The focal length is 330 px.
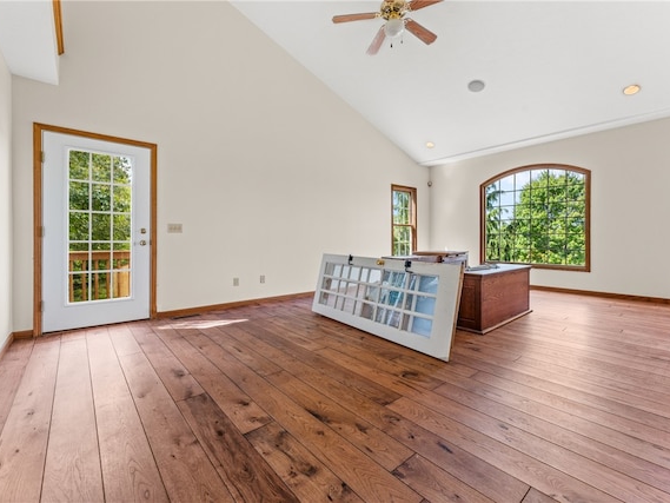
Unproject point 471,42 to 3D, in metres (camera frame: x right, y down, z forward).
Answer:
(1.61, -2.44, 3.83)

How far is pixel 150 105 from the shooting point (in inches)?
148

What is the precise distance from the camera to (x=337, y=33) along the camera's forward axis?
427 centimetres

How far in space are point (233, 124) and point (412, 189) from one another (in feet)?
12.7

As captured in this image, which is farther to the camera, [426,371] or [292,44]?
[292,44]

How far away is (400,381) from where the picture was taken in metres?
2.14

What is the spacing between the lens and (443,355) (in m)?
2.46

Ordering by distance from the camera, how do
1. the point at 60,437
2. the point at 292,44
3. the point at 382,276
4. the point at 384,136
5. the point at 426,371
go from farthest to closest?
the point at 384,136
the point at 292,44
the point at 382,276
the point at 426,371
the point at 60,437

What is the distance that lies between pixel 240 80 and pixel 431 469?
473cm

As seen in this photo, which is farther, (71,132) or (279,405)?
(71,132)

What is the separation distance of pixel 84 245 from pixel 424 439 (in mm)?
3636

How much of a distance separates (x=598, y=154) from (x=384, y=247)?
3637 millimetres

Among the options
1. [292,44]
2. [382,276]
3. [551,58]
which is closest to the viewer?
[382,276]

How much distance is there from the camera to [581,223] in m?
5.17

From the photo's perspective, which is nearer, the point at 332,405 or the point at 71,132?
the point at 332,405

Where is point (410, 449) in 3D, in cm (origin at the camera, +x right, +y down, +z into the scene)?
(33, 87, 145)

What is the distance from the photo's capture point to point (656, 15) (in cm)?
307

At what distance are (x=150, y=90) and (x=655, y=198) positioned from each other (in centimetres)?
660

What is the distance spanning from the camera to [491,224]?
20.6ft

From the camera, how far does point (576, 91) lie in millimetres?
4130

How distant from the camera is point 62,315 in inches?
130

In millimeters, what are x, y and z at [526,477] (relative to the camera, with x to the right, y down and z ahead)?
(749, 881, 1268)

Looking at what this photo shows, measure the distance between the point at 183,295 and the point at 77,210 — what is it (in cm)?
136
